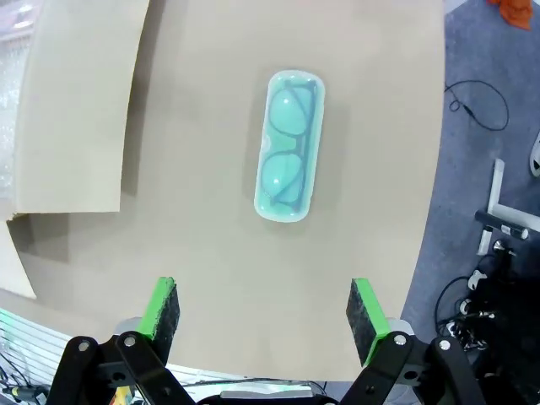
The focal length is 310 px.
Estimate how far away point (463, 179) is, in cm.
120.7
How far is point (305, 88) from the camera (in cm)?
30.8
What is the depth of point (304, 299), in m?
0.372
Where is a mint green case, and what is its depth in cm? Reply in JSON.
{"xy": [295, 99], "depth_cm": 31.0}
